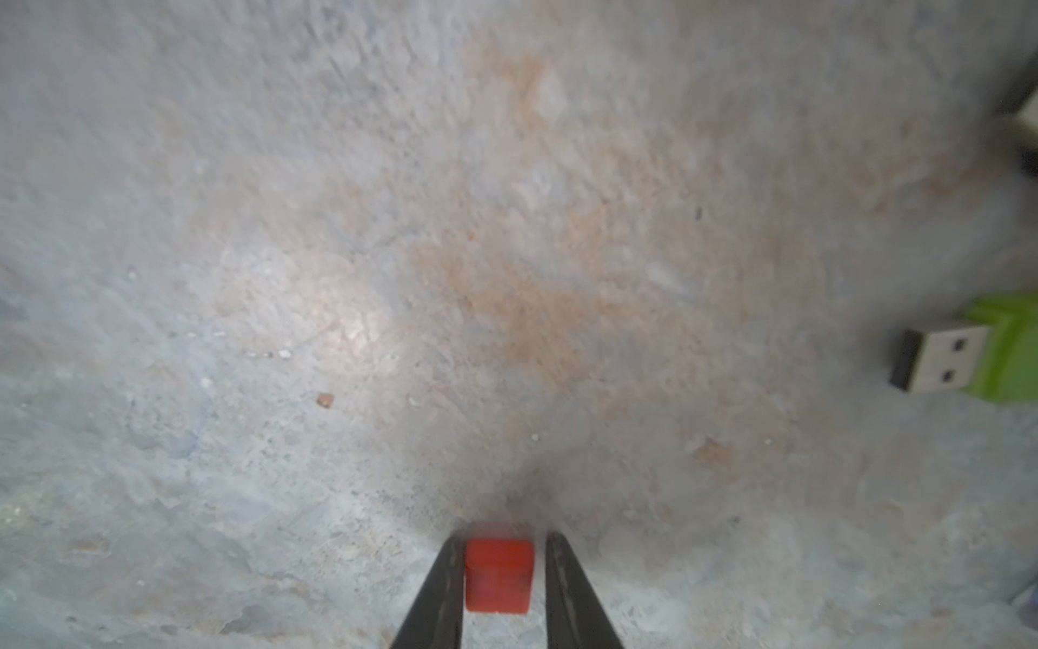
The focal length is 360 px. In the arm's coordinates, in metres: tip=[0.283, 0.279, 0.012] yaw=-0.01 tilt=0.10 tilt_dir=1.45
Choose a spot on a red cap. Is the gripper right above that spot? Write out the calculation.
Red cap: at (497, 574)
Going straight down, the gripper lands at: (506, 551)
Error right in the picture ≈ -0.002 m
Error up in the picture ≈ 0.000 m
Picture right, in the arm's axes = (cos(yaw), sin(yaw)) = (cos(-0.01), sin(-0.01)) = (1.000, -0.010)
Picture up, in the arm's axes = (-sin(yaw), cos(yaw)) = (0.010, 1.000)
Move = error right × picture right + error up × picture up = -0.002 × (1.000, -0.010) + 0.000 × (0.010, 1.000) = (-0.002, 0.000) m
Goal = tip + move = (0.283, 0.279) + (-0.002, 0.000) = (0.281, 0.279) m
Length of the move = √((-0.002)² + 0.000²) = 0.002 m
Lined up (within 0.02 m)? 0.002 < 0.02, so yes
